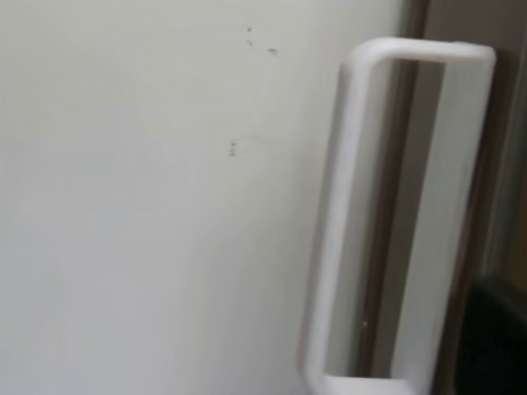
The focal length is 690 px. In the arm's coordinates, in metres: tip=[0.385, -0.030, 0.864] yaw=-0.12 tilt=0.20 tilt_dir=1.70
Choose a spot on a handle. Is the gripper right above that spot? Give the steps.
Handle: pixel (470, 63)
Where the gripper would land: (184, 130)
Offset right in the image ≈ 0.072 m
Offset up in the image ≈ 0.033 m
Image right, in the arm's axes = (cos(yaw), sin(yaw)) = (cos(-0.12), sin(-0.12)) = (0.993, -0.120)
Image up, in the arm's axes = (-sin(yaw), cos(yaw)) = (0.120, 0.993)
Move = offset right × image right + offset up × image up = 0.072 × (0.993, -0.120) + 0.033 × (0.120, 0.993) = (0.075, 0.024) m
Goal = tip + move = (0.385, -0.030) + (0.075, 0.024) = (0.460, -0.006) m
Length of the move = √(0.075² + 0.024²) = 0.079 m
Lined up (within 0.02 m)? 0.079 ≥ 0.02, so no
